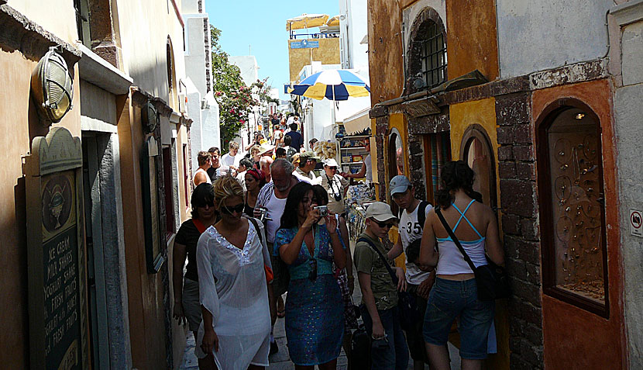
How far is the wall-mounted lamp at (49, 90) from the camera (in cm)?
266.4
